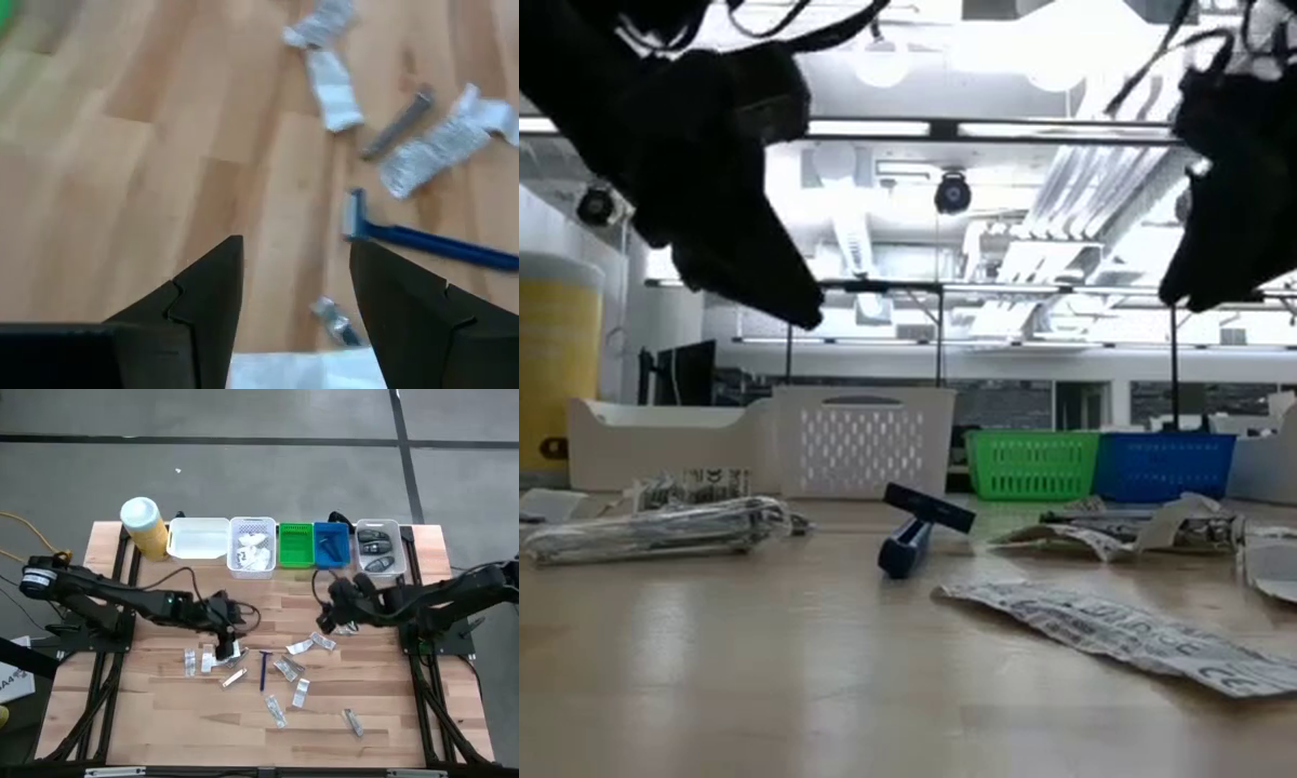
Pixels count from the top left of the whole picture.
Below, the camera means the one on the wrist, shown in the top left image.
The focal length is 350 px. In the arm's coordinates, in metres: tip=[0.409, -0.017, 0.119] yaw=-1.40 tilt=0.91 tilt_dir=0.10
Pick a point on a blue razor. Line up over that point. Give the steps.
Blue razor: pixel (427, 240)
Spot straight below the gripper: (270, 326)
Error right in the image: about 0.096 m
Error up in the image: about 0.048 m
Image right, in the arm's axes = (cos(yaw), sin(yaw)) = (cos(-1.40), sin(-1.40)) = (0.170, -0.985)
Image up, in the arm's axes = (-sin(yaw), cos(yaw)) = (0.985, 0.170)
Move = error right * image right + error up * image up = 0.096 * (0.170, -0.985) + 0.048 * (0.985, 0.170) = (0.064, -0.086) m
Goal = tip + move = (0.409, -0.017) + (0.064, -0.086) = (0.473, -0.103) m
Length of the move = sqrt(0.064^2 + (-0.086)^2) = 0.107 m
Lined up before the move (within 0.02 m)? 0.107 >= 0.02, so no
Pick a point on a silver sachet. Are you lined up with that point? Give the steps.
Silver sachet: pixel (446, 141)
Spot straight below the gripper: (270, 326)
Error right in the image: about 0.127 m
Error up in the image: about 0.125 m
Image right, in the arm's axes = (cos(yaw), sin(yaw)) = (cos(-1.40), sin(-1.40)) = (0.170, -0.985)
Image up, in the arm's axes = (-sin(yaw), cos(yaw)) = (0.985, 0.170)
Move = error right * image right + error up * image up = 0.127 * (0.170, -0.985) + 0.125 * (0.985, 0.170) = (0.145, -0.104) m
Goal = tip + move = (0.409, -0.017) + (0.145, -0.104) = (0.554, -0.121) m
Length of the move = sqrt(0.145^2 + (-0.104)^2) = 0.178 m
Lined up (within 0.02 m)? 0.178 >= 0.02, so no
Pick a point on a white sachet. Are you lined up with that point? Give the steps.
White sachet: pixel (333, 89)
Spot straight below the gripper: (270, 326)
Error right in the image: about 0.048 m
Error up in the image: about 0.170 m
Image right, in the arm's axes = (cos(yaw), sin(yaw)) = (cos(-1.40), sin(-1.40)) = (0.170, -0.985)
Image up, in the arm's axes = (-sin(yaw), cos(yaw)) = (0.985, 0.170)
Move = error right * image right + error up * image up = 0.048 * (0.170, -0.985) + 0.170 * (0.985, 0.170) = (0.176, -0.018) m
Goal = tip + move = (0.409, -0.017) + (0.176, -0.018) = (0.585, -0.035) m
Length of the move = sqrt(0.176^2 + (-0.018)^2) = 0.177 m
Lined up (within 0.02 m)? 0.177 >= 0.02, so no
